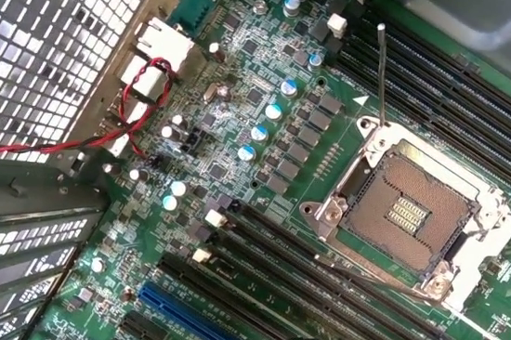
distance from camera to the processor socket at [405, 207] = 20.3 centimetres
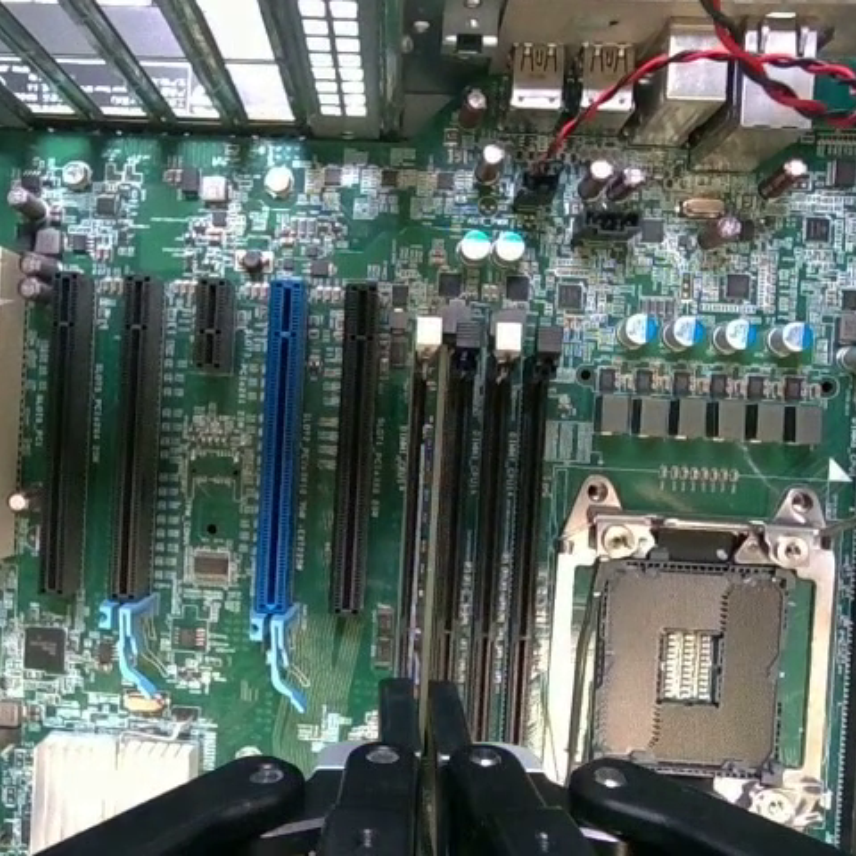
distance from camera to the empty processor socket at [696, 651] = 19.4 centimetres
